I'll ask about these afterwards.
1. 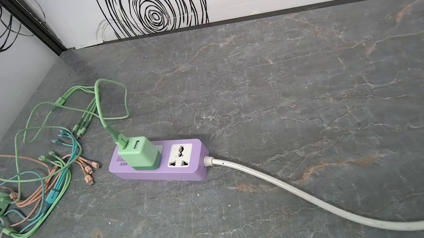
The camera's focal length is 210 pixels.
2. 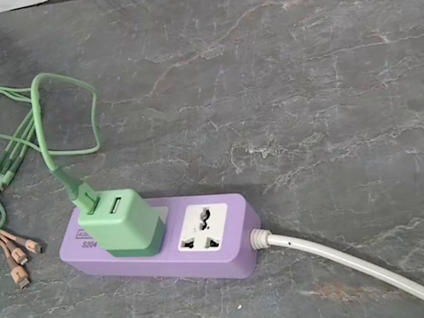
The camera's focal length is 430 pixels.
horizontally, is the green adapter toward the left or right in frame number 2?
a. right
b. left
b

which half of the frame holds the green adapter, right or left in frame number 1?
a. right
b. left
b

